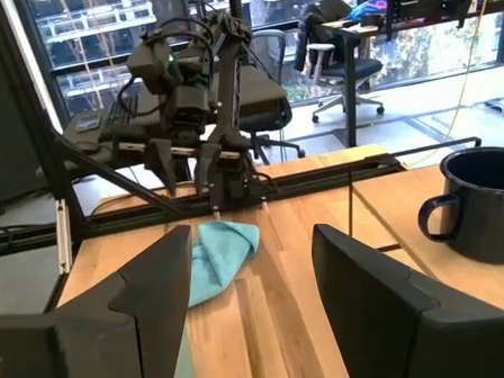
Which is closer, the handle at x=446, y=199 or the black mug, to the gripper fingertips?
[1] the handle
[2] the black mug
1
